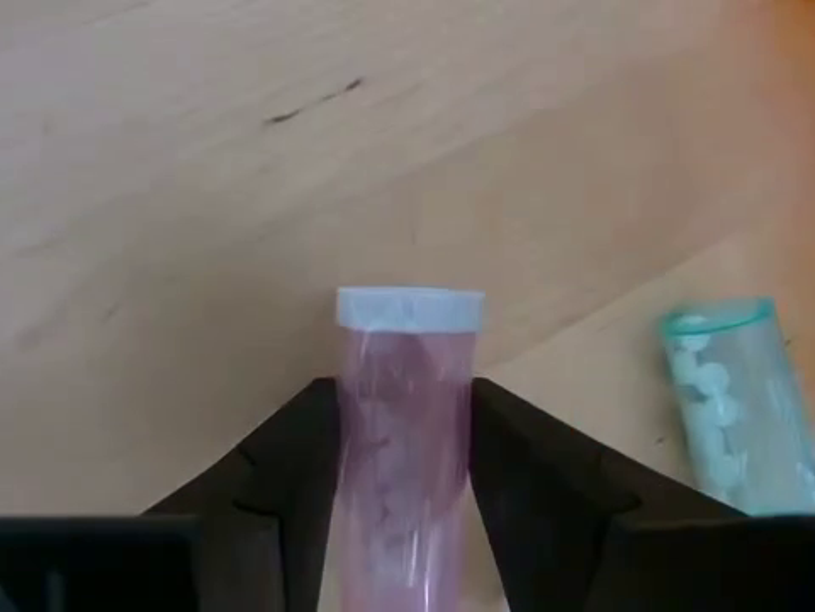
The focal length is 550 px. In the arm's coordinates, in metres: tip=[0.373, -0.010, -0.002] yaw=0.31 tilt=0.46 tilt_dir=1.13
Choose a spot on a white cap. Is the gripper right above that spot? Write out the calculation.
White cap: pixel (410, 306)
Going straight down, the gripper lands at: (395, 409)
Error right in the image ≈ -0.003 m
Error up in the image ≈ 0.021 m
Image right, in the arm's axes = (cos(yaw), sin(yaw)) = (cos(0.31), sin(0.31)) = (0.952, 0.305)
Image up, in the arm's axes = (-sin(yaw), cos(yaw)) = (-0.305, 0.952)
Move = error right · image right + error up · image up = -0.003 · (0.952, 0.305) + 0.021 · (-0.305, 0.952) = (-0.009, 0.019) m
New position = tip + move = (0.373, -0.010) + (-0.009, 0.019) = (0.364, 0.009) m
Distance to move = √((-0.009)² + 0.019²) = 0.021 m
Lined up (within 0.02 m)? 0.021 ≥ 0.02, so no
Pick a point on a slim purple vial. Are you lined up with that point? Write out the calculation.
Slim purple vial: pixel (403, 468)
Going straight down, the gripper lands at: (395, 409)
Error right in the image ≈ -0.004 m
Error up in the image ≈ -0.008 m
Image right, in the arm's axes = (cos(yaw), sin(yaw)) = (cos(0.31), sin(0.31)) = (0.952, 0.305)
Image up, in the arm's axes = (-sin(yaw), cos(yaw)) = (-0.305, 0.952)
Move = error right · image right + error up · image up = -0.004 · (0.952, 0.305) + (-0.008) · (-0.305, 0.952) = (-0.001, -0.009) m
New position = tip + move = (0.373, -0.010) + (-0.001, -0.009) = (0.372, -0.019) m
Distance to move = √((-0.001)² + (-0.009)²) = 0.009 m
Lined up (within 0.02 m)? 0.009 < 0.02, so yes
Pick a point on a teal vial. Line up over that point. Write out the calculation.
Teal vial: pixel (729, 417)
Going straight down, the gripper lands at: (395, 409)
Error right in the image ≈ 0.080 m
Error up in the image ≈ -0.006 m
Image right, in the arm's axes = (cos(yaw), sin(yaw)) = (cos(0.31), sin(0.31)) = (0.952, 0.305)
Image up, in the arm's axes = (-sin(yaw), cos(yaw)) = (-0.305, 0.952)
Move = error right · image right + error up · image up = 0.080 · (0.952, 0.305) + (-0.006) · (-0.305, 0.952) = (0.078, 0.019) m
New position = tip + move = (0.373, -0.010) + (0.078, 0.019) = (0.451, 0.009) m
Distance to move = √(0.078² + 0.019²) = 0.080 m
Lined up to begin with (within 0.02 m)? 0.080 ≥ 0.02, so no
